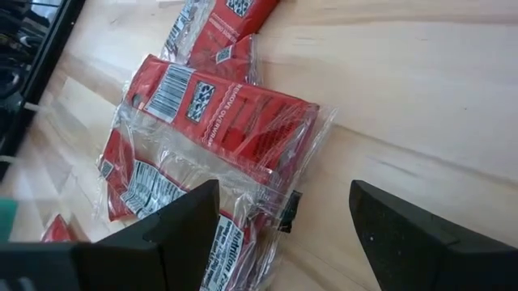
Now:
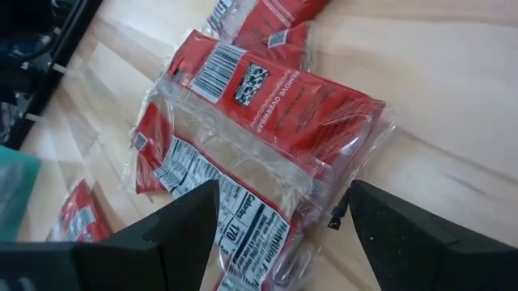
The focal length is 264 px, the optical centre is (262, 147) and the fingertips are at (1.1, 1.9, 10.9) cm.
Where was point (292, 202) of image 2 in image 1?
[243, 209]
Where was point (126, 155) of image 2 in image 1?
[97, 184]
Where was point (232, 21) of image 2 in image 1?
[185, 42]
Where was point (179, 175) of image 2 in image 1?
[144, 197]
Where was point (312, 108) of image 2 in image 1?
[254, 118]
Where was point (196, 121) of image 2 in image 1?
[154, 142]
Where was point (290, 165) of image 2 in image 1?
[238, 174]
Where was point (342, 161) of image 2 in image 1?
[284, 165]
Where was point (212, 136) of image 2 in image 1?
[169, 155]
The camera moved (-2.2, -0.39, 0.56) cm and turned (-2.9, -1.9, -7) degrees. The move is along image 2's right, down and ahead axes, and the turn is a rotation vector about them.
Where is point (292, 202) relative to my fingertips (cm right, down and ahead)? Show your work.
Same point in image 1: (243, 209)
Lens distortion: small
Without the rotation = (243, 209) rotated by (2.9, 1.9, 7) degrees = (245, 193)
Shift in x = 245 − 292 = -47 px
Pixels from centre = 245 − 262 = -17 px
Depth = (focal length × move right − pixels from centre × move ahead) / shift = (264 × (-2.2) − (-17) × 0.56) / (-47) = (-580.8 − (-9.52)) / (-47) = -571.28 / (-47) = 12.2 cm
Right of the camera = (x − centre x) × depth / focal length = (292 − 262) × 12.2 / 264 = 1.4 cm
Down from the camera = (y − centre y) × depth / focal length = (202 − 147) × 12.2 / 264 = 2.5 cm
Offset = (right, down, depth) − fingertips = (1.4, 2.5, 12.2) − (1.1, 1.9, 10.9) = (0.3, 0.6, 1.3) cm
Between the fingers? maybe
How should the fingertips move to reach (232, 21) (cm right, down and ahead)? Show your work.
Same point in image 1: (185, 42)
Lens distortion: small
Without the rotation = (185, 42) rotated by (2.9, 1.9, 7) degrees = (207, 19)
Shift in x = 207 − 232 = -25 px
Pixels from centre = 207 − 262 = -55 px
Depth = (focal length × move right − pixels from centre × move ahead) / shift = (264 × (-2.2) − (-55) × 0.56) / (-25) = (-580.8 − (-30.8)) / (-25) = -550 / (-25) = 22.0 cm
Right of the camera = (x − centre x) × depth / focal length = (232 − 262) × 22.0 / 264 = -2.5 cm
Down from the camera = (y − centre y) × depth / focal length = (21 − 147) × 22.0 / 264 = -10.5 cm
Offset = (right, down, depth) − fingertips = (-2.5, -10.5, 22.0) − (1.1, 1.9, 10.9) = (-3.6, -12.4, 11.1) cm
Between the fingers? no
